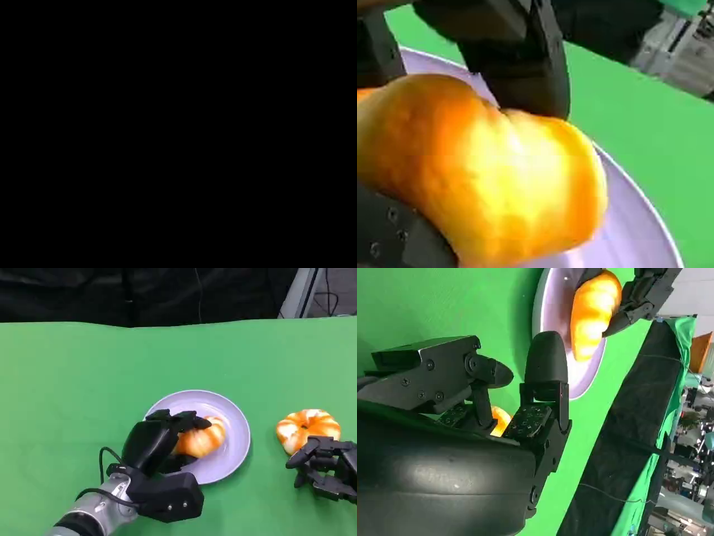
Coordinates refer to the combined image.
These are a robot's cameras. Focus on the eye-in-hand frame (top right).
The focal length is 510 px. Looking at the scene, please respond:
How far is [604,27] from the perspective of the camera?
3.099 feet

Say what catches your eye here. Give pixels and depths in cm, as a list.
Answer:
- bread (468, 174): 12.3 cm

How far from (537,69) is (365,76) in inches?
2.13

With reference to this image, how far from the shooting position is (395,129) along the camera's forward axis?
0.401 feet

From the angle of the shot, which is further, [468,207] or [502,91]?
[502,91]

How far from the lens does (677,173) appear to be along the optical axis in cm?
35.7

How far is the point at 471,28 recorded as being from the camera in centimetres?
13.0

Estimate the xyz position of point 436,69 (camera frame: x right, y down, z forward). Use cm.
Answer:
(-5.3, -3.5, 26.8)

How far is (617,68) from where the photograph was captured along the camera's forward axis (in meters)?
0.521

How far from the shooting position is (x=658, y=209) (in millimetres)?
296

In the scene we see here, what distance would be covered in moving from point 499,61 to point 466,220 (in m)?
0.050

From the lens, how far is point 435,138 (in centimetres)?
12.1

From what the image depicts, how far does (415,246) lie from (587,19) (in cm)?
86.0

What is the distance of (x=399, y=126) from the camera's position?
12.2 centimetres

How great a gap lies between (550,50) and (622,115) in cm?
26.7

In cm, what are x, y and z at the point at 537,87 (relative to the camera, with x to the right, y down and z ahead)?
(0.0, -1.4, 15.1)
